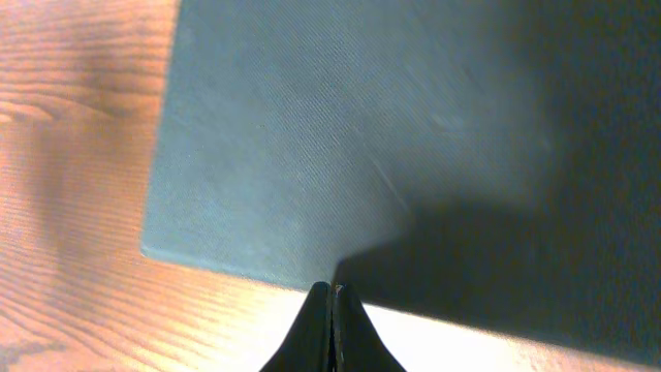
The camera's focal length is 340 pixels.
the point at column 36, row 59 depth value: 318 mm.
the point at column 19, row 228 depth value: 294 mm.
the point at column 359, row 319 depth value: 73 mm.
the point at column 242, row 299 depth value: 206 mm.
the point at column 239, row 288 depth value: 208 mm.
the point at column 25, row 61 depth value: 324 mm.
